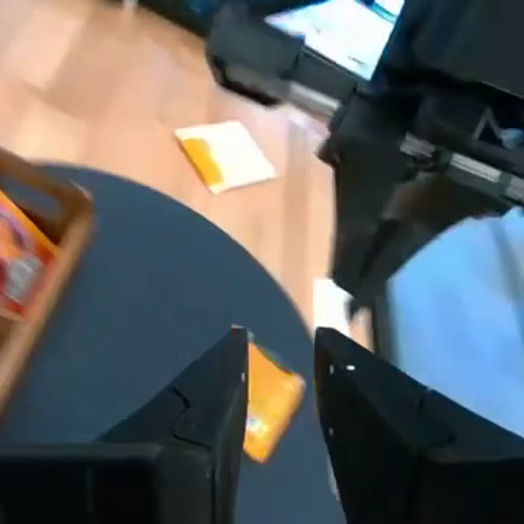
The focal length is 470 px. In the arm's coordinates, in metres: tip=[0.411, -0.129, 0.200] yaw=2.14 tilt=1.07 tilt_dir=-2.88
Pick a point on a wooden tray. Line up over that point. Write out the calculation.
Wooden tray: at (2, 332)
Where the gripper would land: (59, 502)
Gap right in the image ≈ -0.054 m
Gap up in the image ≈ 0.072 m
Image right, in the arm's axes = (cos(yaw), sin(yaw)) = (cos(2.14), sin(2.14)) = (-0.539, 0.842)
Image up, in the arm's axes = (-sin(yaw), cos(yaw)) = (-0.842, -0.539)
Move = gap right * image right + gap up * image up = -0.054 * (-0.539, 0.842) + 0.072 * (-0.842, -0.539) = (-0.032, -0.084) m
Goal = tip + move = (0.411, -0.129) + (-0.032, -0.084) = (0.379, -0.213) m
Length of the move = sqrt((-0.032)^2 + (-0.084)^2) = 0.090 m
Lined up to begin with (within 0.02 m)? 0.090 >= 0.02, so no
